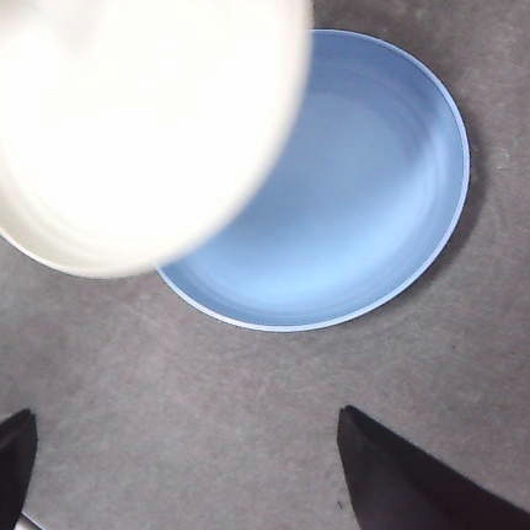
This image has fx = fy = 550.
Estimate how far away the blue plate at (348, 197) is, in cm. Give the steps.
Real size ≈ 18.3 cm
Opposite edges: (256, 329), (425, 68)
Size in pixels = √((425 − 256)² + (329 − 68)²) = 311 px
Distance from the camera = focal length × real size ÷ size in pixels = 550 × 18.3 ÷ 311 = 32.4 cm
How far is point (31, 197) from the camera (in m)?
0.30
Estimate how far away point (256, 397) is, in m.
0.33
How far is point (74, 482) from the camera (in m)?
0.35
